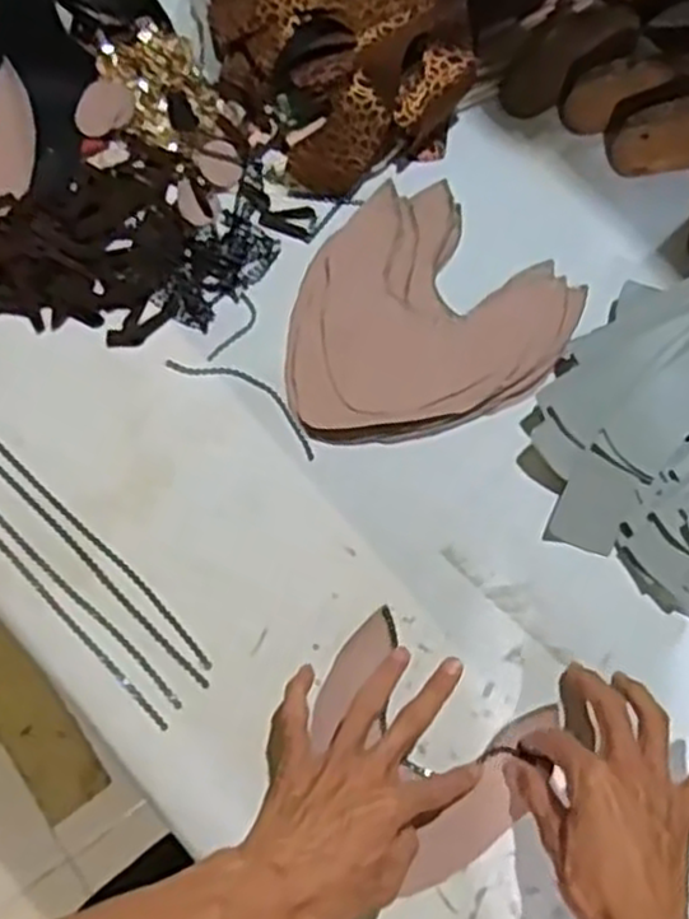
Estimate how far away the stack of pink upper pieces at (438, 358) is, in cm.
68.5
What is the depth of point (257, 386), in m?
0.677
